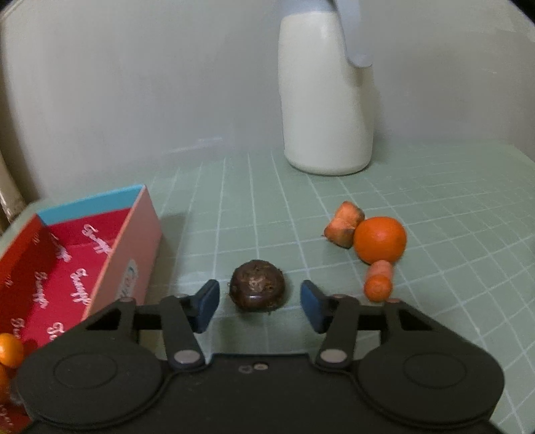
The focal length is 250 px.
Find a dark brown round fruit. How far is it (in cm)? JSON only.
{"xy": [257, 289], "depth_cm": 15.1}
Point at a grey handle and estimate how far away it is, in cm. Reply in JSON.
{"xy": [356, 39], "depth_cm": 17.3}
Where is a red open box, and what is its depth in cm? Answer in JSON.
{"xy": [70, 263], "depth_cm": 21.4}
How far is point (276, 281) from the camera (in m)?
0.16
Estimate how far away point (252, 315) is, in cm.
16.1
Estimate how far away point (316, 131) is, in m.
0.28
